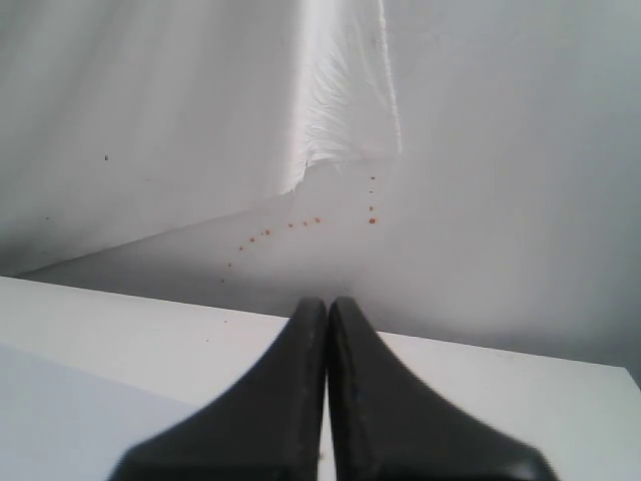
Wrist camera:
I'm trying to tell which is farther from the camera, pixel column 201, row 372 or pixel column 374, row 369.
pixel column 201, row 372
So how far away from us is pixel column 389, row 117 in this picture (cm)? Digits only.
66.6
What's the camera's distance to pixel column 29, row 338 (cm)? Digits only.
61.8
I want to know how far pixel column 443, row 233 is from pixel column 389, row 117. Report lengths in cm. Digits only.
18.0
So how far is pixel column 374, row 369 from pixel column 201, row 372 (cm)? Digits only.
53.7
